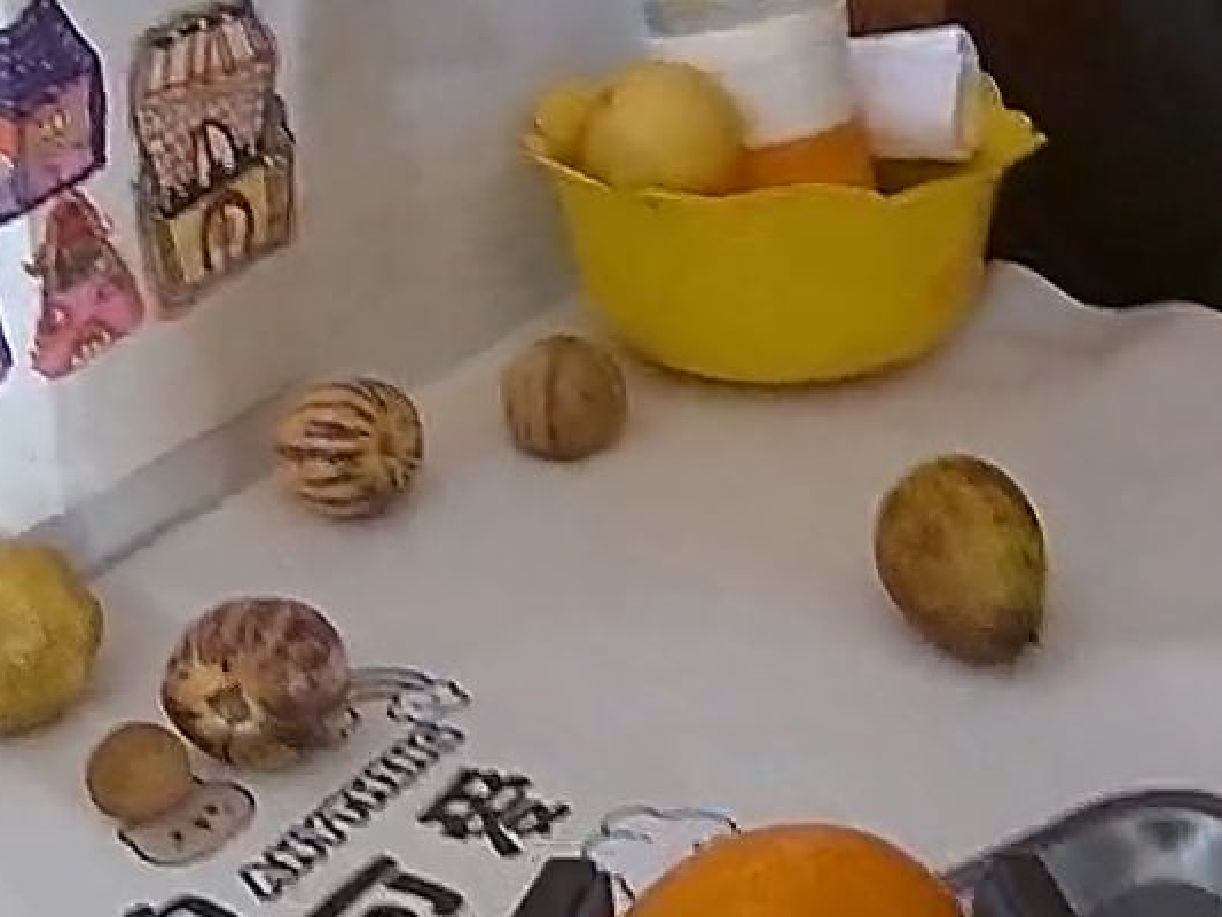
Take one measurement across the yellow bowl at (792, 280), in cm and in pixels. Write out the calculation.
Real span ≈ 16.6 cm
Opposite edges: (580, 279), (989, 221)
Span in the image = √((989 - 580)² + (279 - 221)²) = 413 px
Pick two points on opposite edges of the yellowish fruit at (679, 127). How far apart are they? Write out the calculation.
Real span ≈ 5.8 cm
Opposite edges: (587, 120), (743, 132)
Span in the image = √((743 - 587)² + (132 - 120)²) = 156 px
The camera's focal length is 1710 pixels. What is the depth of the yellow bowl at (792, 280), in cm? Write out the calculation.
Distance from the camera = focal length × real span / span in the image = 1710 × 16.6 / 413 = 68.7 cm
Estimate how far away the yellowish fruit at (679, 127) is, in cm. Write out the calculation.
Distance from the camera = focal length × real span / span in the image = 1710 × 5.8 / 156 = 63.6 cm
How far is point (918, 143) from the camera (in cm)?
71.1
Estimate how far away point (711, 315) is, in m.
0.66
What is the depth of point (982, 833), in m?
0.45
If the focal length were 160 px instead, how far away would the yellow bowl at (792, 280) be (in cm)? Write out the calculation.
Distance from the camera = focal length × real span / span in the image = 160 × 16.6 / 413 = 6.4 cm
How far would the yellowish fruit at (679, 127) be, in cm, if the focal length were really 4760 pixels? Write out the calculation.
Distance from the camera = focal length × real span / span in the image = 4760 × 5.8 / 156 = 177.0 cm
